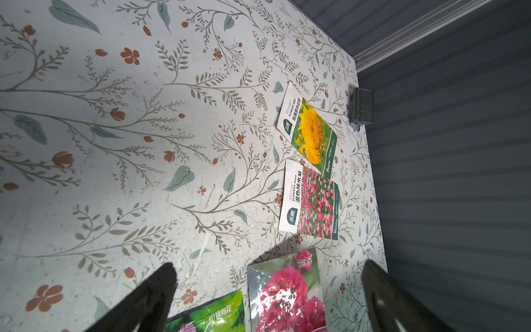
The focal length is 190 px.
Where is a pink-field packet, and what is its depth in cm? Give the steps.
Pixel: (310, 201)
Endpoints: (308, 234), (314, 171)
Span in pixels = sqrt((314 - 308)^2 + (234 - 171)^2) = 63 px
Physical span ≈ 11.1 cm
Depth = focal length * physical span / span in pixels = 190 * 11.1 / 63 = 33.5 cm
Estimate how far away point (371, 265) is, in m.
0.086
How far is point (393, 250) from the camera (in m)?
0.578
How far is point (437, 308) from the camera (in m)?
0.497
